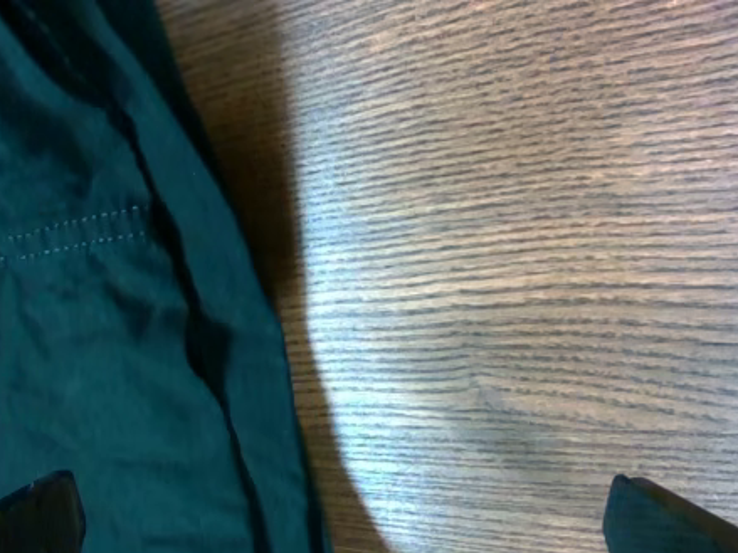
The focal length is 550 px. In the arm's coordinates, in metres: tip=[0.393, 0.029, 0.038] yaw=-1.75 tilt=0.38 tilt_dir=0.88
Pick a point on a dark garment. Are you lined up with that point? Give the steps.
Dark garment: pixel (52, 337)
Going straight down, the gripper lands at: (421, 393)
Gap right in the image ~ -0.122 m
Gap up in the image ~ 0.001 m
Image right, in the arm's axes = (cos(yaw), sin(yaw)) = (cos(-1.75), sin(-1.75)) = (-0.178, -0.984)
Image up, in the arm's axes = (-sin(yaw), cos(yaw)) = (0.984, -0.178)
Move = gap right * image right + gap up * image up = -0.122 * (-0.178, -0.984) + 0.001 * (0.984, -0.178) = (0.023, 0.120) m
Target = tip + move = (0.393, 0.029) + (0.023, 0.120) = (0.416, 0.149) m
Distance to move = sqrt(0.023**2 + 0.120**2) = 0.122 m
Lined up (within 0.02 m)? 0.122 >= 0.02, so no
